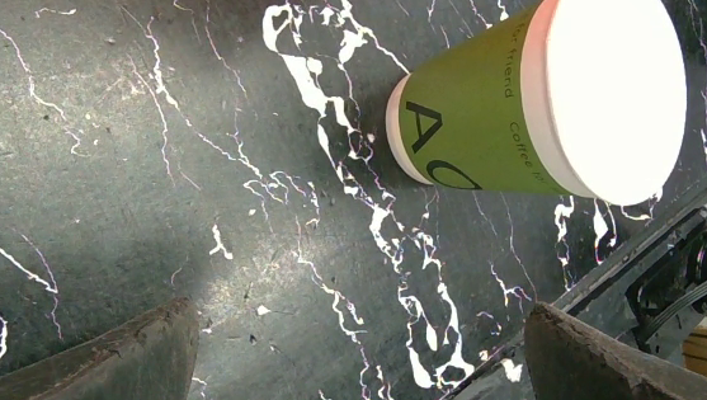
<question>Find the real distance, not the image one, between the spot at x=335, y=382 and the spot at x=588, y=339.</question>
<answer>170 millimeters</answer>
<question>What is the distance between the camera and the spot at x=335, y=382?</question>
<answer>257 millimeters</answer>
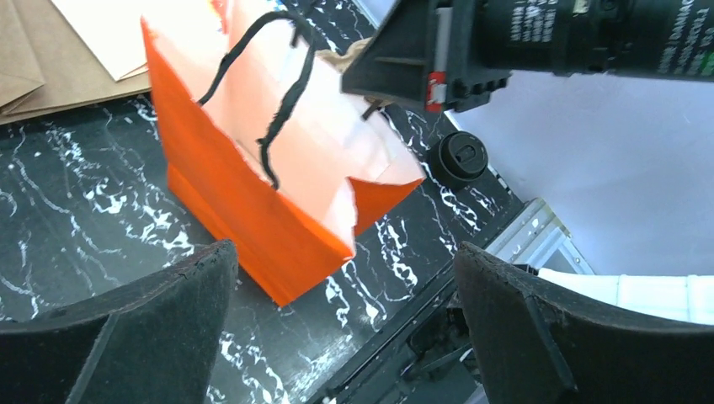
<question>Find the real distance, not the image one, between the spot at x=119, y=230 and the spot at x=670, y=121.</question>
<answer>713 millimeters</answer>
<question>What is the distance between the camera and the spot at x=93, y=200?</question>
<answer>415 millimeters</answer>
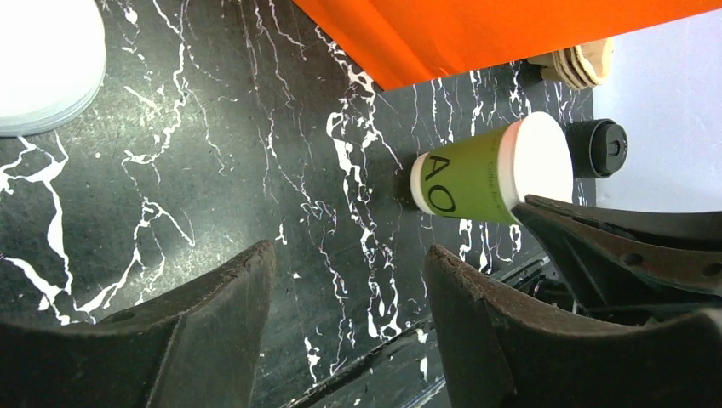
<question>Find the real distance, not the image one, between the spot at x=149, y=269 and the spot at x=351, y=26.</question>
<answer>215 millimeters</answer>
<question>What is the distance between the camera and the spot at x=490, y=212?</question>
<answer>274 millimeters</answer>
